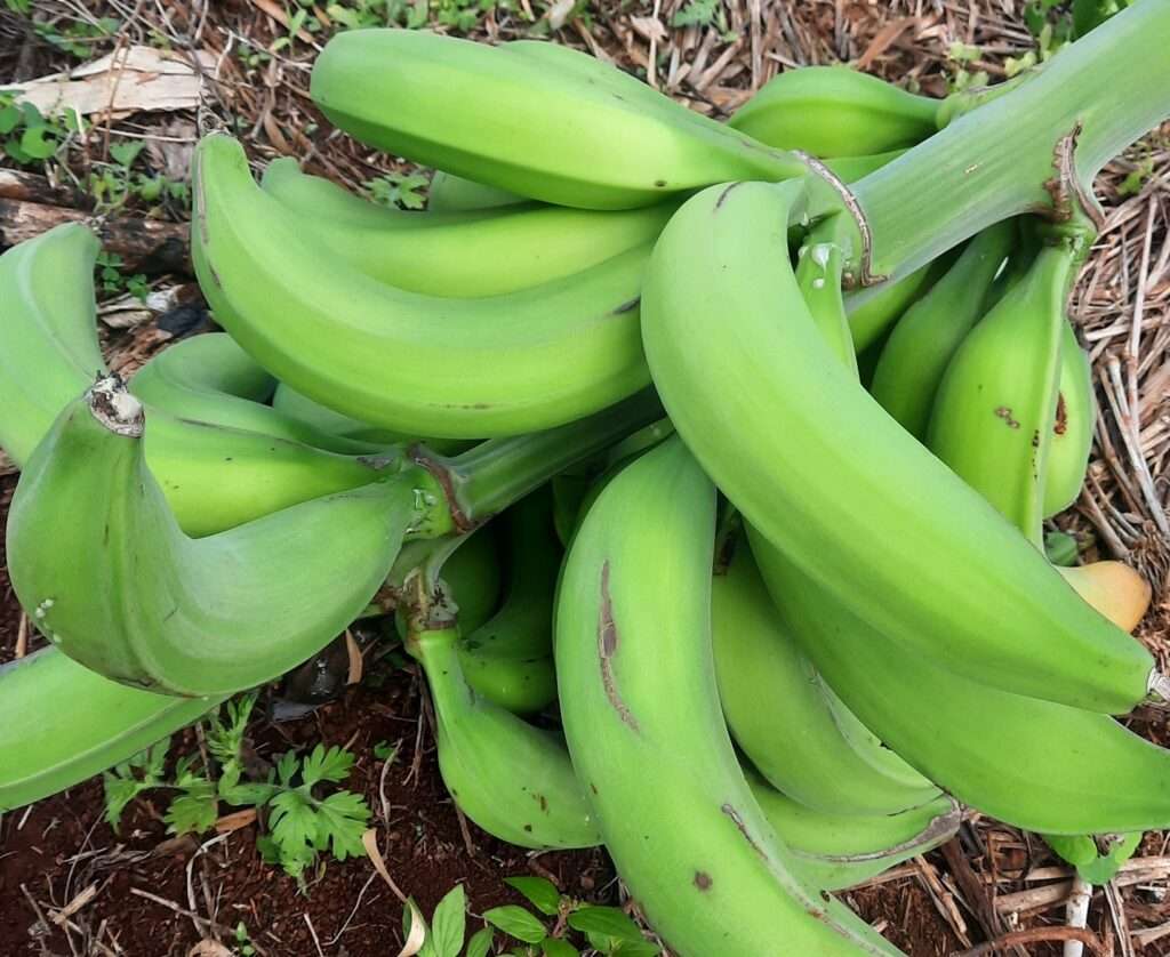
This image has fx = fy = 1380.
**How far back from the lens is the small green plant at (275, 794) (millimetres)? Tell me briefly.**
The small green plant at (275, 794) sits about 624 millimetres away.

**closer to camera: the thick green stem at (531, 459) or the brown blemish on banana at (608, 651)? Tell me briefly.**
Should be the brown blemish on banana.

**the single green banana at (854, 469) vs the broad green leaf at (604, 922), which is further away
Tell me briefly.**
That would be the broad green leaf.

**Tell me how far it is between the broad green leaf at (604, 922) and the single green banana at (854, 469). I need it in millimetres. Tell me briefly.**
It comes to 277 millimetres.

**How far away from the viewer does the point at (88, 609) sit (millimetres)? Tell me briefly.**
About 384 millimetres.

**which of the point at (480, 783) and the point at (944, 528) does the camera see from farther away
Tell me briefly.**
It would be the point at (480, 783).

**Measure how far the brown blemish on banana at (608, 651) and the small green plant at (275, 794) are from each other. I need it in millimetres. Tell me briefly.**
~234 millimetres

